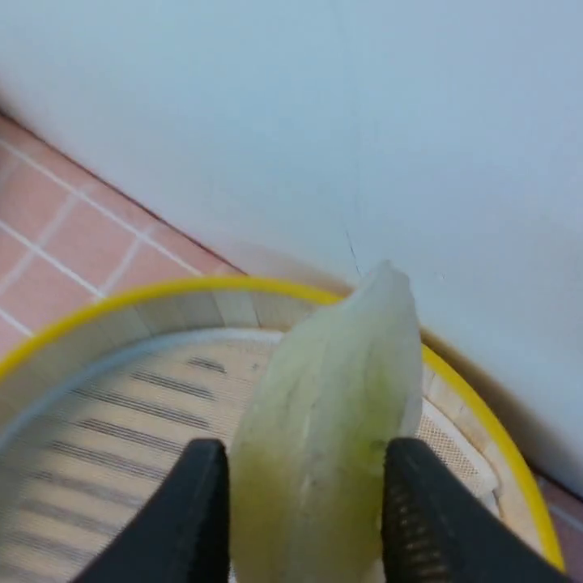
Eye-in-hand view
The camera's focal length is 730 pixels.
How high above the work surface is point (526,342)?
89mm

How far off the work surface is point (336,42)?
191mm

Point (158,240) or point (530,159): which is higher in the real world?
Point (530,159)

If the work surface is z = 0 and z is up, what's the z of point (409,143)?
164mm

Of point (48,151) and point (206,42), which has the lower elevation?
Point (48,151)

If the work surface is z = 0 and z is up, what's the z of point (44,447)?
33mm

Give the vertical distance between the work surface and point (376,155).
149mm

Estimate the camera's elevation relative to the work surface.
361mm

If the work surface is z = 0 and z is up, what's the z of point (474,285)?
107mm

